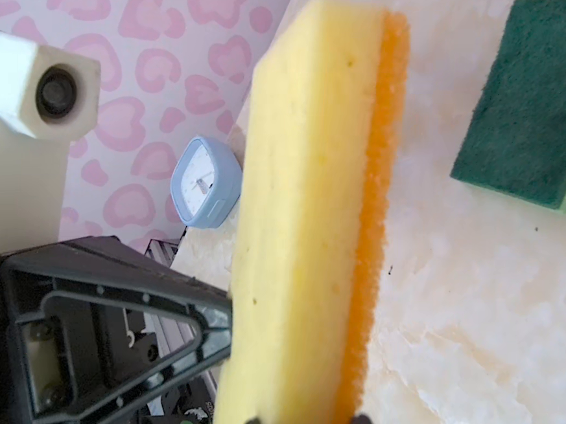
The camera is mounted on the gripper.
the spot at pixel column 483, row 153 depth from viewpoint (m) = 0.261
less depth (the spot at pixel column 17, row 351 vs the spot at pixel column 404, row 276) = spot at pixel column 17, row 351
more distant of the spot at pixel column 153, row 94 / the spot at pixel column 70, row 245 = spot at pixel column 153, row 94
more remote of the spot at pixel column 144, row 386 and the spot at pixel column 492, row 356 = spot at pixel column 492, row 356
3D dist the spot at pixel column 17, row 351 to the spot at pixel column 492, row 356 (m) = 0.238
the spot at pixel column 70, row 245 to the spot at pixel column 483, row 153 straight line (m) = 0.228
the spot at pixel column 144, row 386 → the spot at pixel column 153, row 94 length (m) = 0.509
